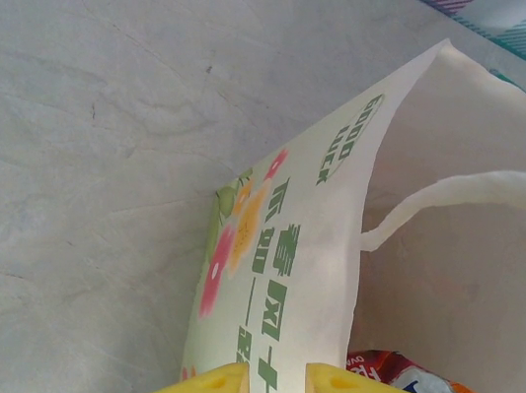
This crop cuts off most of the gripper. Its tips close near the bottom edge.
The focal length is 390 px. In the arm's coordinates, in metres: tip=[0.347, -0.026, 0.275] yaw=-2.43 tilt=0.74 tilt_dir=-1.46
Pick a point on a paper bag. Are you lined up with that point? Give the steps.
Paper bag: at (476, 290)
Going straight down, the gripper lands at: (134, 317)
Offset right in the picture ≈ 0.175 m
Offset up in the picture ≈ 0.021 m
Picture right, in the arm's axes = (cos(yaw), sin(yaw)) = (cos(-2.43), sin(-2.43)) = (-0.757, -0.653)
Picture up, in the arm's axes = (-sin(yaw), cos(yaw)) = (0.653, -0.757)
Move = offset right × picture right + offset up × picture up = 0.175 × (-0.757, -0.653) + 0.021 × (0.653, -0.757) = (-0.119, -0.130) m
Goal = tip + move = (0.347, -0.026) + (-0.119, -0.130) = (0.228, -0.156) m
Length of the move = √((-0.119)² + (-0.130)²) = 0.176 m
Lined up (within 0.02 m)? 0.176 ≥ 0.02, so no
